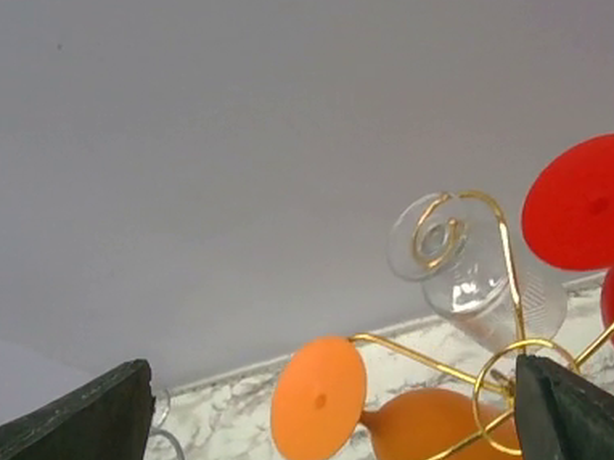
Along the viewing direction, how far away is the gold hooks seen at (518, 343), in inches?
12

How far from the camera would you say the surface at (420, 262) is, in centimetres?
35

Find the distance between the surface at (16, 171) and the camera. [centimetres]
64

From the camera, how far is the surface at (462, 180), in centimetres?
58

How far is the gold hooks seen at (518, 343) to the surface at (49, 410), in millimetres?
246

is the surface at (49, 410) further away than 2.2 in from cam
Yes.

